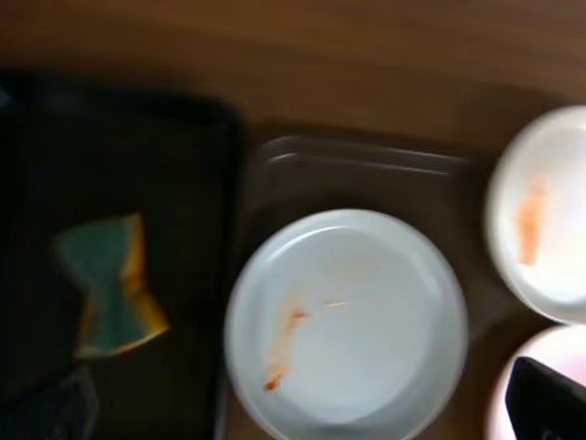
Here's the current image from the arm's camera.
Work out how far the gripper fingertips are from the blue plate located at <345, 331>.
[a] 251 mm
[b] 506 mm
a
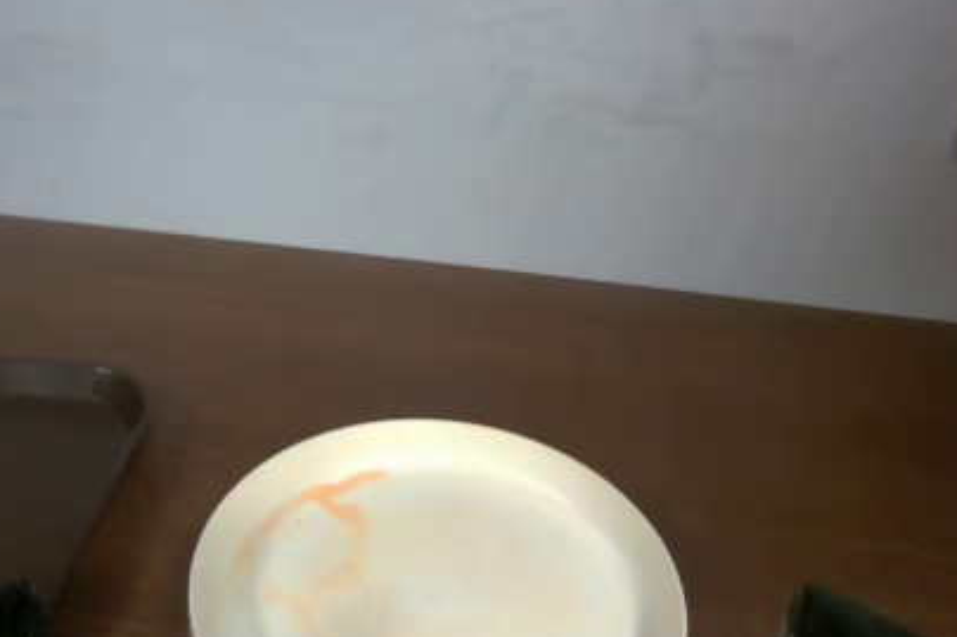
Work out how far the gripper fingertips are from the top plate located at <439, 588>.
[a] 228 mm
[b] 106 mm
a
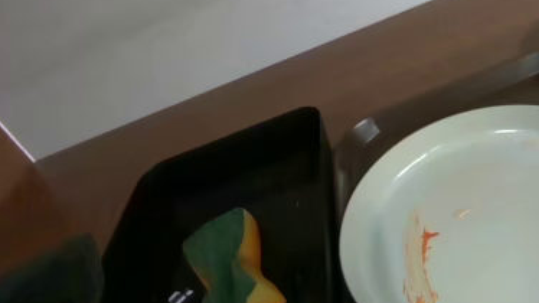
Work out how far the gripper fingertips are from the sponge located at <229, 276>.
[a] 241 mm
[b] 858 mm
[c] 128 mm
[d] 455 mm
a
